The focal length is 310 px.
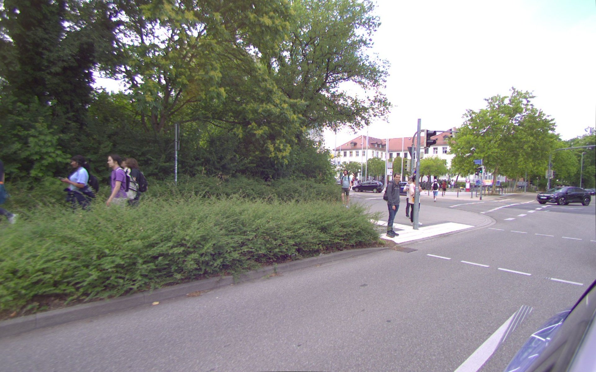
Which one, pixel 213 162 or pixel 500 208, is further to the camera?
pixel 500 208

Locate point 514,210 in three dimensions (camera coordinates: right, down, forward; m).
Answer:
(12.97, 1.56, 18.13)

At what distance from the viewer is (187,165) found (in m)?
12.3

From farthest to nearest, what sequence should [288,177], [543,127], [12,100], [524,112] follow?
[524,112], [543,127], [288,177], [12,100]

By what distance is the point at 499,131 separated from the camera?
34.7 metres

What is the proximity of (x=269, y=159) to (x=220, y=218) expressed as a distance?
10295 millimetres

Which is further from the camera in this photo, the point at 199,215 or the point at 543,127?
the point at 543,127

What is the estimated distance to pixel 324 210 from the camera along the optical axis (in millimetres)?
6250

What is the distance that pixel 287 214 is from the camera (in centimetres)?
603

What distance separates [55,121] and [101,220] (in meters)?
7.47

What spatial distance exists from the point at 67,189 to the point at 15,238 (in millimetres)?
3318

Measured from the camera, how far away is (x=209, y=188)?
1139 centimetres

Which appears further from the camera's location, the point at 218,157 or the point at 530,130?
the point at 530,130

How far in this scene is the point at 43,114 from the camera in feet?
30.4

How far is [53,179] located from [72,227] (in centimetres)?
626

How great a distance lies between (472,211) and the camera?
17.1 m

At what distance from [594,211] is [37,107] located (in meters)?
26.7

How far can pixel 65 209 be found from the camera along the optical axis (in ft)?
14.5

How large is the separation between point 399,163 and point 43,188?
189 feet

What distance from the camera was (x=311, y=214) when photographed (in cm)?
627

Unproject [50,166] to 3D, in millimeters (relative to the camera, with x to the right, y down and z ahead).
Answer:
(-7204, -447, 9110)

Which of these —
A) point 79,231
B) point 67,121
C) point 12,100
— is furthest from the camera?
point 67,121

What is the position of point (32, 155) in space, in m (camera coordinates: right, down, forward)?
(-7.37, -0.73, 8.68)
